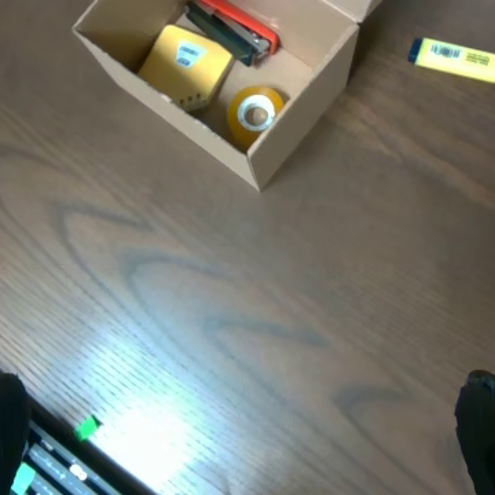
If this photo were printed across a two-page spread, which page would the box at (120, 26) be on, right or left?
left

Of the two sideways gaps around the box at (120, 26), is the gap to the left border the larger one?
no

